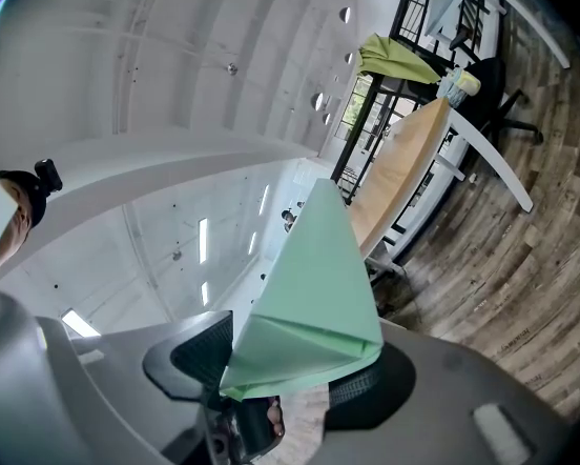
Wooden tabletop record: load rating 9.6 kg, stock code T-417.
Which sits in front relative to the camera, the surface at <175, 197> or the point at pixel <395, 175>? Answer: Closer: the point at pixel <395, 175>
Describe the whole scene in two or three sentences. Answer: A tilted wide-angle view shows a bright indoor space with a white ceiling, lights and a wood-look floor. A gripper with dark fingertips is in the foreground with a light green folded item between them. Beyond it are a wooden tabletop, an office chair and dark-framed windows, and part of a person in a dark cap shows at the left edge.
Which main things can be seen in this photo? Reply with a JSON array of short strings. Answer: ["light green folded item", "gripper fingers", "wooden tabletop", "office chair", "yellow-green cloth-like item", "wood-look floor", "ceiling lights", "person wearing a dark cap", "windows"]
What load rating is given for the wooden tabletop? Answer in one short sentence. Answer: The wooden tabletop's load rating is 9.6 kg.
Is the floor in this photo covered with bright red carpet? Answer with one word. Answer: No
